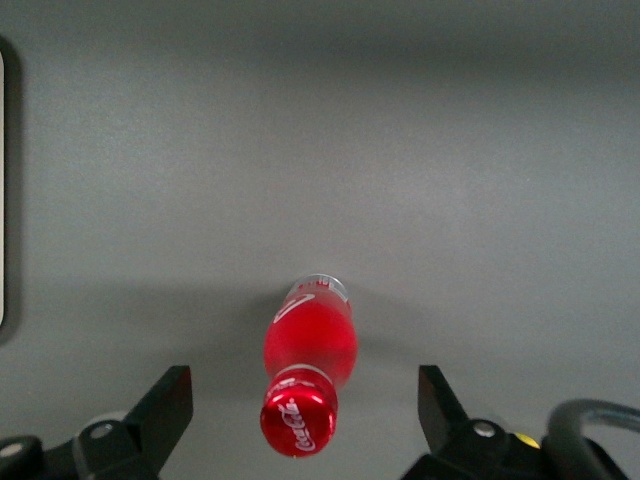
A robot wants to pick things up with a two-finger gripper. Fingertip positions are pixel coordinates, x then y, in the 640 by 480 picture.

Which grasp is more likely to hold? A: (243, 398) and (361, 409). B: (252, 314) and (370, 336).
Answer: A

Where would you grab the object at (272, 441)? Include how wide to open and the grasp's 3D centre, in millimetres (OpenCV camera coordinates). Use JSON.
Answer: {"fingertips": [[244, 376], [362, 392]], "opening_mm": 49, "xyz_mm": [-9, 59, 158]}

